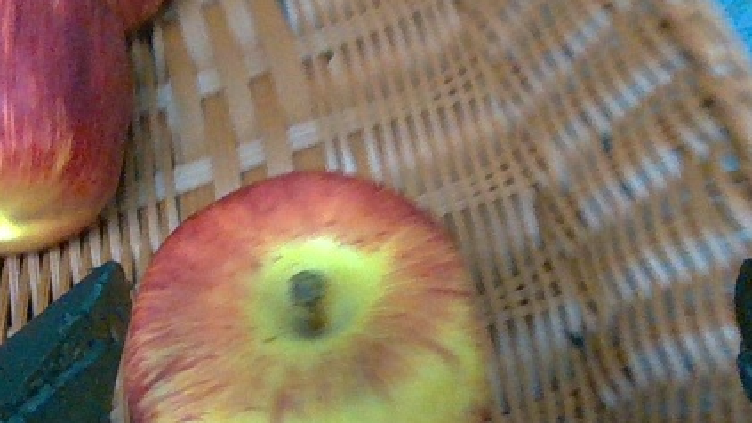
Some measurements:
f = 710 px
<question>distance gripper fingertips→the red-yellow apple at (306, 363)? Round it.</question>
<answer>0.03 m from the fingertips.</answer>
